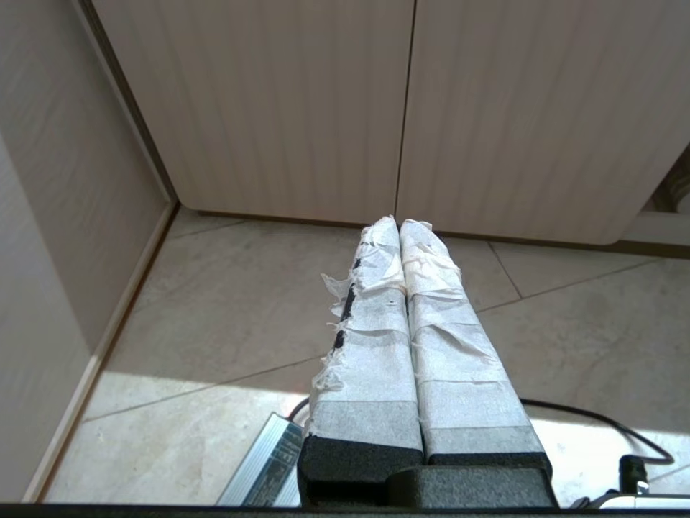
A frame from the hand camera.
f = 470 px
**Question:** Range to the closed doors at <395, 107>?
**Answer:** 70 centimetres

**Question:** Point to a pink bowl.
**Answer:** This photo doesn't show any pink bowl.

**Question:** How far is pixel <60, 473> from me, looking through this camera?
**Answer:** 71 centimetres

